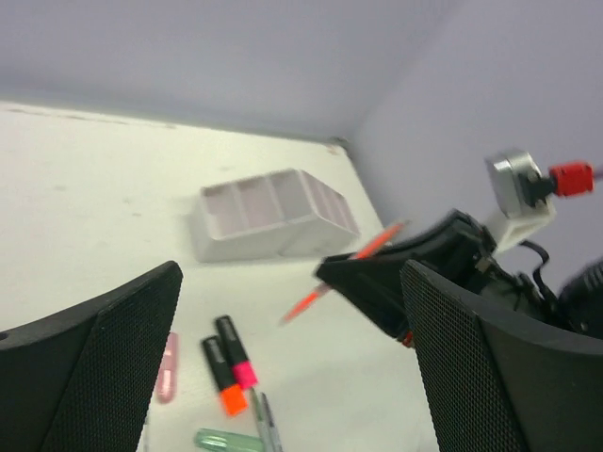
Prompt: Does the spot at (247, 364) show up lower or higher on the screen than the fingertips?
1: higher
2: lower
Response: 2

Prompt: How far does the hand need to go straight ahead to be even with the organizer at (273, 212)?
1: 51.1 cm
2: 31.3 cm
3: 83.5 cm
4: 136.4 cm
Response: 2

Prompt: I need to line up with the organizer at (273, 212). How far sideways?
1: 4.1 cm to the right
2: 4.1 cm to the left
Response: 2

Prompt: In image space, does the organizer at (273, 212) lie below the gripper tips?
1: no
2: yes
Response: 1

